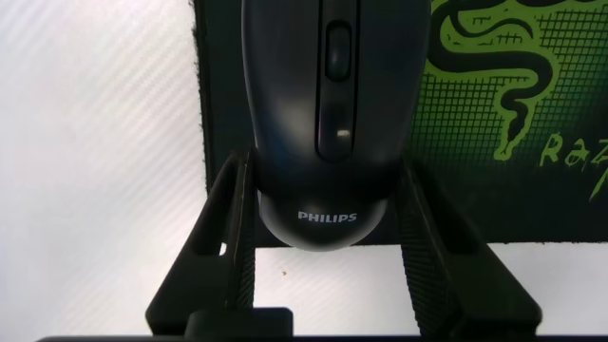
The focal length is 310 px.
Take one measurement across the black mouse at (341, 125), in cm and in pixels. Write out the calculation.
Actual size ≈ 5.1 cm
Edges: (253, 125), (408, 125)
Size in pixels = 408 - 253 = 155 px
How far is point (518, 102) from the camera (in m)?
0.158
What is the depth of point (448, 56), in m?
0.147
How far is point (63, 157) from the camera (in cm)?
15.3
